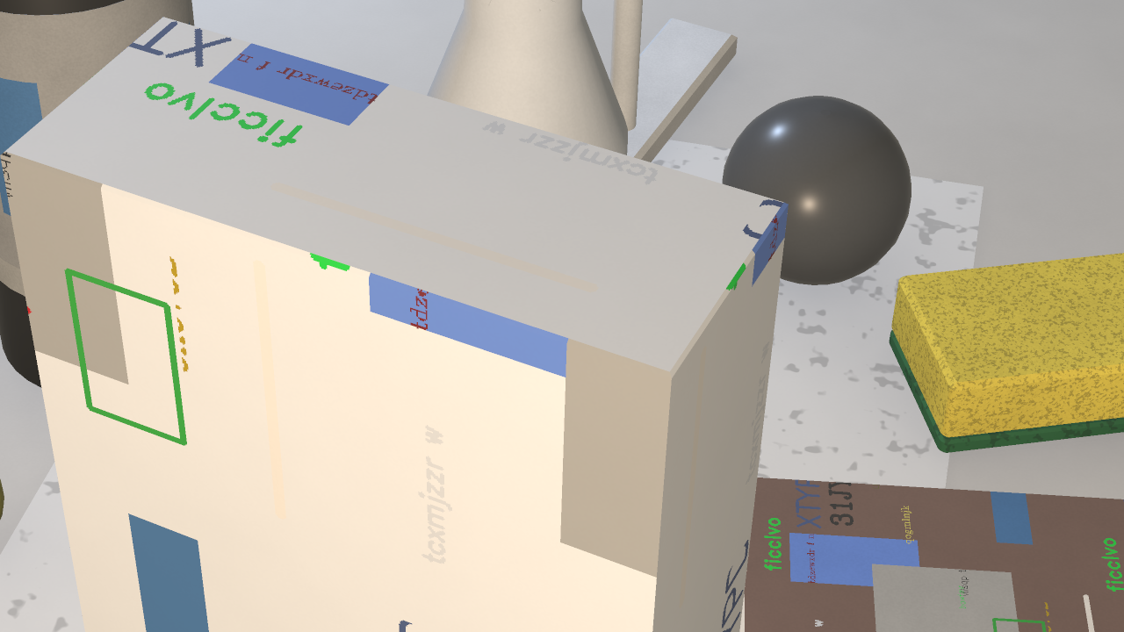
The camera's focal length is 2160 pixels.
Tell me how far into the scene the ball at (825, 184) sits, measured from the camera. Answer in mm. No need to be exact.
Answer: 729 millimetres
Tell me how far into the scene pixel (1093, 221) sits, measured from the camera. Answer in mm. No need to be exact.
Answer: 810 millimetres
Tell me how far into the scene pixel (945, 374) sits, measured from the camera. Answer in mm. No need to be exact.
Answer: 696 millimetres
Tell me how far into the scene pixel (32, 585) sits, measured from the camera. Answer in mm. No need to be exact.
Answer: 656 millimetres
Tell me how far into the scene pixel (832, 490) sits, measured from the camera. Answer in mm. No need to be exact.
Answer: 649 millimetres
Tell me how far into the scene pixel (515, 628) sits, measured from the camera. Answer in mm. No need to be exact.
Answer: 484 millimetres
what's the real distance the ball at (825, 184) to pixel (945, 374)
Answer in mm. No need to be exact.
Answer: 79 millimetres
